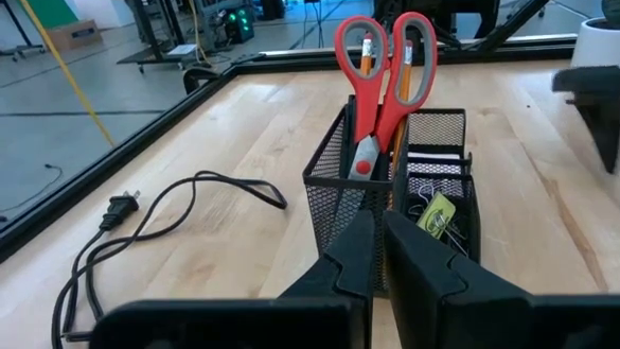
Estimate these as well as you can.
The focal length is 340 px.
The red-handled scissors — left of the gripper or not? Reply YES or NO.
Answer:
NO
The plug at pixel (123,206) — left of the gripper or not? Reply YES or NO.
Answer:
YES
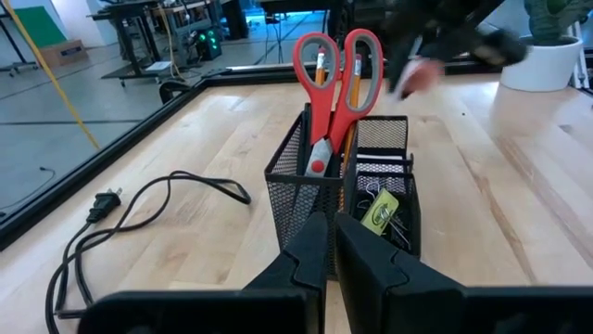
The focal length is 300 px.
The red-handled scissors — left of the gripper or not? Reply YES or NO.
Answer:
NO
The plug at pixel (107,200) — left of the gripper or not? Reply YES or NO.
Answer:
YES
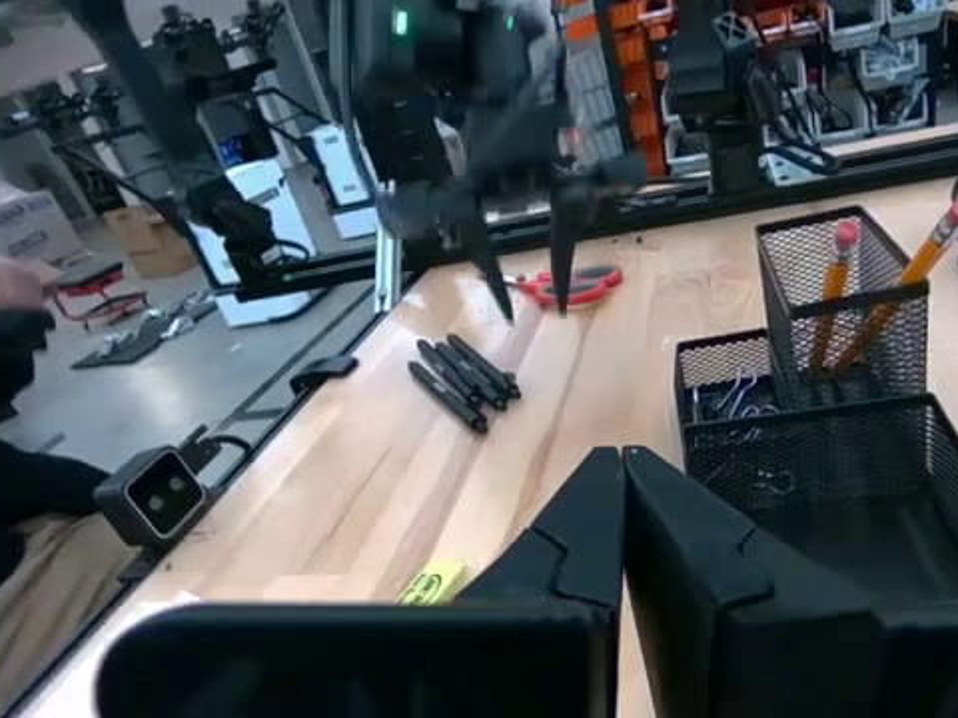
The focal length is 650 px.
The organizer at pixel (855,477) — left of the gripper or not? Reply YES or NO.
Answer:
NO
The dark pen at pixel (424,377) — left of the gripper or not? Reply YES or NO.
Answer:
YES
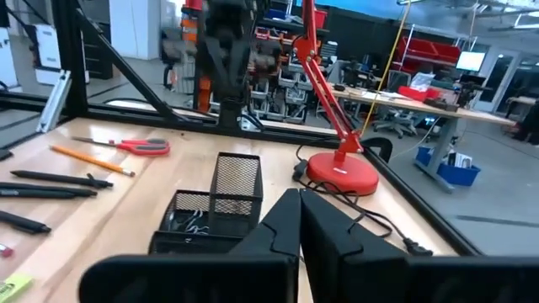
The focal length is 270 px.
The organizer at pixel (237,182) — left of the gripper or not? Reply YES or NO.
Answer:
YES
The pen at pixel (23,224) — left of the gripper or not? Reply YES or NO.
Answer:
YES
